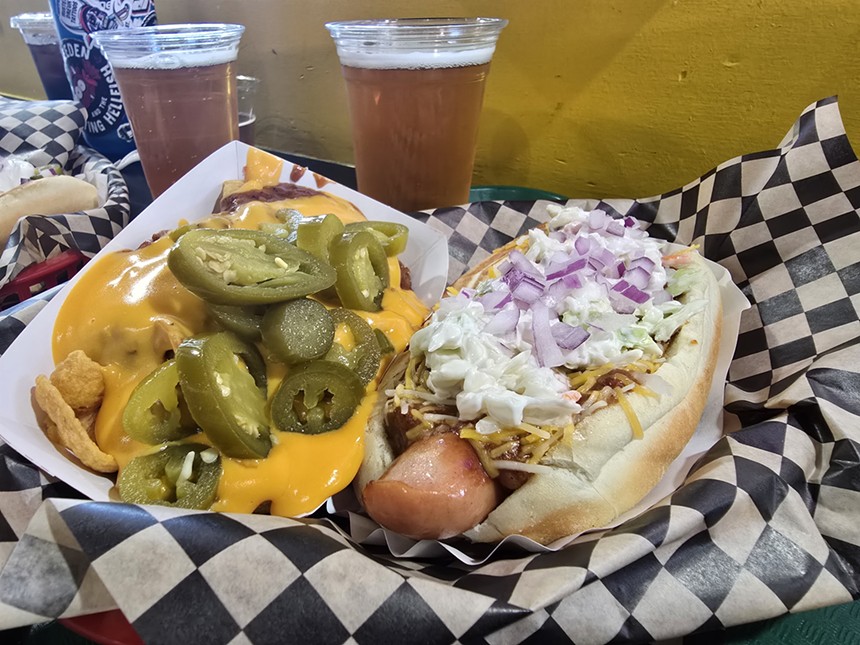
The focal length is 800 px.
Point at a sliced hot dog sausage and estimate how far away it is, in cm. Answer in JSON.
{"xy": [433, 489], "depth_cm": 21.8}
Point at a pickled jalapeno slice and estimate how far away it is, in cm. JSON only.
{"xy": [245, 268], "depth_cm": 24.9}
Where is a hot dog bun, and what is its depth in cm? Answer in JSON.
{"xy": [593, 441], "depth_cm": 23.9}
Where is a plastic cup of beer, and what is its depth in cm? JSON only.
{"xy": [416, 104], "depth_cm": 35.3}
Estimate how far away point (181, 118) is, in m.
0.385
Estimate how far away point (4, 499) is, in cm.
23.1
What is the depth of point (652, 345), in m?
0.264
